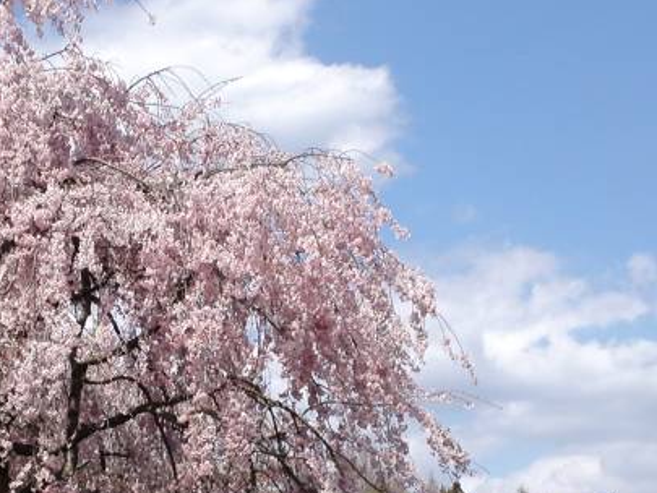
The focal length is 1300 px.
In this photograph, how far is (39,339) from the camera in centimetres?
1071

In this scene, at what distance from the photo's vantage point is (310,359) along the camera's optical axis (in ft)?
37.4

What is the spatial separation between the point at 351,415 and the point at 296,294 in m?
1.36

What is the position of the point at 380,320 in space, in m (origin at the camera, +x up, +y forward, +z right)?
(-0.65, 11.57, 0.45)

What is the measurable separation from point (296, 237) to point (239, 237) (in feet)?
1.72

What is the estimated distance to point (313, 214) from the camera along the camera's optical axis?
1137 cm

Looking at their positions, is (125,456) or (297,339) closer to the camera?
(297,339)

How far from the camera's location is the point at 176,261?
11.2m

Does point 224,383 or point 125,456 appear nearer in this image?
point 224,383

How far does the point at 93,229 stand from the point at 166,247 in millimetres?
652

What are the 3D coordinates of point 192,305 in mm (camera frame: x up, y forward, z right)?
(-491, 10842, -1136)

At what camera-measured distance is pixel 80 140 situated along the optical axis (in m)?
12.1

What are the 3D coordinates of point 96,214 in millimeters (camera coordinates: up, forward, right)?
(272, 10974, -1960)

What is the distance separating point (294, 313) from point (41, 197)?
239cm

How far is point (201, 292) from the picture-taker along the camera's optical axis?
1094cm

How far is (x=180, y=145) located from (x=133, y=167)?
36.4 inches

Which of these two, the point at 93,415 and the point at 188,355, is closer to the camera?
the point at 188,355

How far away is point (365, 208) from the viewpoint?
1221cm

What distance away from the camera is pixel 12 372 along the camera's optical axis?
36.9 feet

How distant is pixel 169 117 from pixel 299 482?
4.00m

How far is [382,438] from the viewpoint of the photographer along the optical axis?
1169 cm
